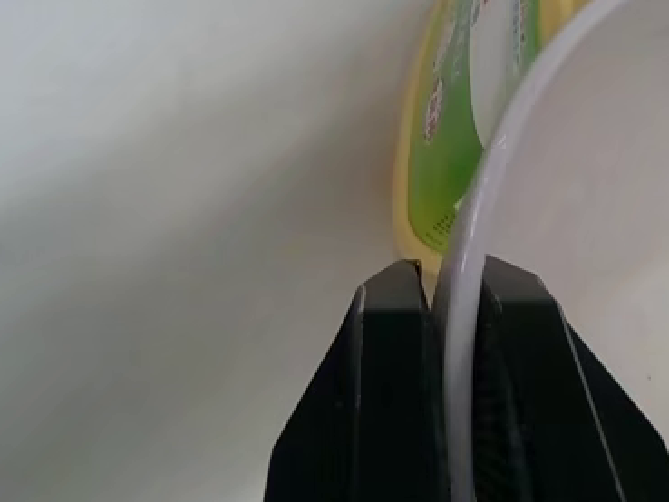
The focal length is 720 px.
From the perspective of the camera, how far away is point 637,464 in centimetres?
6.2

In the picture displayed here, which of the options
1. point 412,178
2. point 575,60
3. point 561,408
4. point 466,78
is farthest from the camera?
point 412,178

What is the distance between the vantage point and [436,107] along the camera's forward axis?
0.218 m

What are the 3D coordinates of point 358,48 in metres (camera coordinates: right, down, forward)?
(0.010, -0.084, 0.294)

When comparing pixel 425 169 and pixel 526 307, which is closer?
pixel 526 307

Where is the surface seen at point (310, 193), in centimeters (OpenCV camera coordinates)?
(-0.8, -2.2, 26.9)

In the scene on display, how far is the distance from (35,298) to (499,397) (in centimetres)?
20.3

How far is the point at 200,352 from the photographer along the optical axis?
0.801ft

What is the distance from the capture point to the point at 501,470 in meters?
0.066

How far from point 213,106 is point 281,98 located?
27 millimetres

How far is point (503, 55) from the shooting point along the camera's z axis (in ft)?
0.566

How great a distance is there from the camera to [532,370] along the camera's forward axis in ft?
0.225

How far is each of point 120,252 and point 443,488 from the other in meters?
0.206

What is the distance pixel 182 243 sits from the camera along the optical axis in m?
0.254

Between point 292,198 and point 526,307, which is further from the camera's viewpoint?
point 292,198

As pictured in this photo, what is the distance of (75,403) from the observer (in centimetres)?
23.4

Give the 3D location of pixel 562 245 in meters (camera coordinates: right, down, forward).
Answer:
(0.040, -0.001, 0.121)

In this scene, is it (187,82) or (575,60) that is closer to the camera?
(575,60)

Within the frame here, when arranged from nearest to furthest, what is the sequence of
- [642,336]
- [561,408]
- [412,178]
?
[561,408], [642,336], [412,178]

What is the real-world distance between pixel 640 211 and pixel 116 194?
0.183m

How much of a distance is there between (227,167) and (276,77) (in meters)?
0.044

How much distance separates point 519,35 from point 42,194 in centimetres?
16.6

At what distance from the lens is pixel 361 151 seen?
0.279 m
